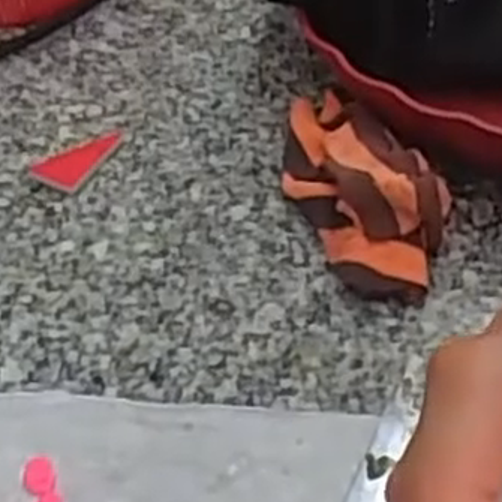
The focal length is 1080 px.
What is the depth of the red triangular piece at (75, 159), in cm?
46.7
